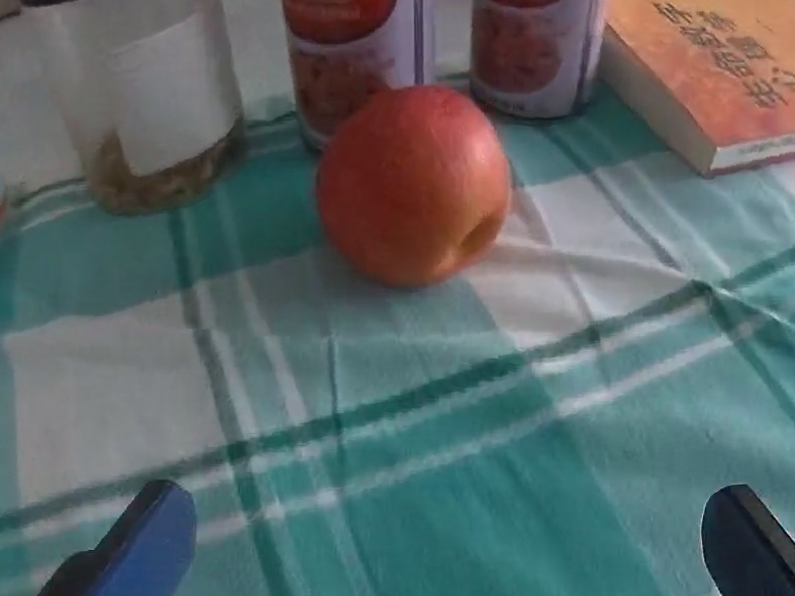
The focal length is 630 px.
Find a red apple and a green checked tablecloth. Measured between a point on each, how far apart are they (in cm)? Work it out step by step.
Red apple: pixel (413, 185), depth ≈ 18.7 cm
Green checked tablecloth: pixel (556, 450), depth ≈ 18.6 cm
Difference across the image ≈ 9.1 cm
Depth difference = 18.7 - 18.6 = 0.1 cm
Total distance = √(difference across the image² + depth difference²) = √(9.1² + 0.1²) = 9.1 cm
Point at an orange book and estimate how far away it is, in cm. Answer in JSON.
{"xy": [760, 72], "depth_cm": 28.9}
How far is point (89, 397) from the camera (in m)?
0.191
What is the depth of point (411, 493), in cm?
17.6
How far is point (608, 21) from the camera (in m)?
0.299
